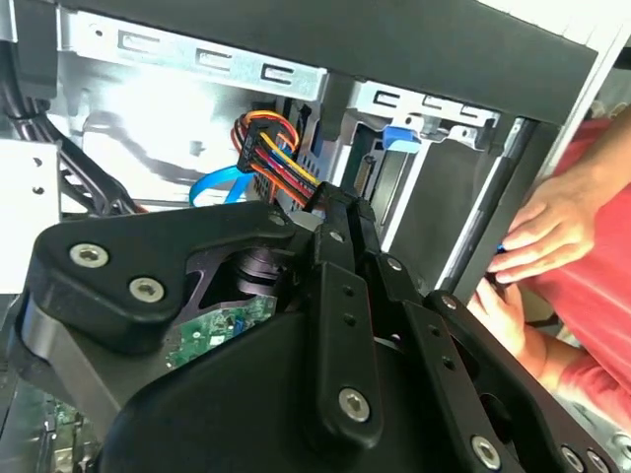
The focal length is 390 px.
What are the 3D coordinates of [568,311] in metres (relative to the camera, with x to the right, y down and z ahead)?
(0.447, 0.136, 0.680)

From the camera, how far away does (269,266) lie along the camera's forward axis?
11.0cm

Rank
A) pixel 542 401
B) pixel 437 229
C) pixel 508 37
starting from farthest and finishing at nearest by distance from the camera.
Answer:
pixel 437 229 > pixel 508 37 > pixel 542 401

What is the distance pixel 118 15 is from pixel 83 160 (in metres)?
0.078

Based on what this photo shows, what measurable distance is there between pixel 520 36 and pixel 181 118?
0.745 ft

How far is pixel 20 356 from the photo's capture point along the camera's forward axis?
0.074m

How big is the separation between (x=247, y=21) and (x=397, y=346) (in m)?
0.106

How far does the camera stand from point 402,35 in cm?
14.2

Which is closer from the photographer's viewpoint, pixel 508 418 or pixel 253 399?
pixel 253 399

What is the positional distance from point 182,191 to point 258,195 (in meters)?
0.072

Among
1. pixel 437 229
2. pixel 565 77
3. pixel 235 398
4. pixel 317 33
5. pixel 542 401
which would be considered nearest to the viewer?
pixel 235 398

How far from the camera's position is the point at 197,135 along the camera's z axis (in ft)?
0.996

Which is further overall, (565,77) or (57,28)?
(565,77)

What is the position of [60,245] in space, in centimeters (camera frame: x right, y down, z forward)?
(-4.5, 0.2, 6.9)

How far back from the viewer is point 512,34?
15.8 centimetres

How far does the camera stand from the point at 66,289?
0.211ft

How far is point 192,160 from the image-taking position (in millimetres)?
312

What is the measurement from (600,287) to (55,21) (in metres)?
0.745

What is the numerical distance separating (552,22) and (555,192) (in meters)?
0.186

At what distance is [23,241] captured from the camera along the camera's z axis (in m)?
0.139

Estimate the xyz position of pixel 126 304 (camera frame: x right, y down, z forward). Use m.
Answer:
(-0.031, 0.012, 0.065)

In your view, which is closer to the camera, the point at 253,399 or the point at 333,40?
the point at 253,399

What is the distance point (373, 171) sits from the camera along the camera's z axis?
19.2cm
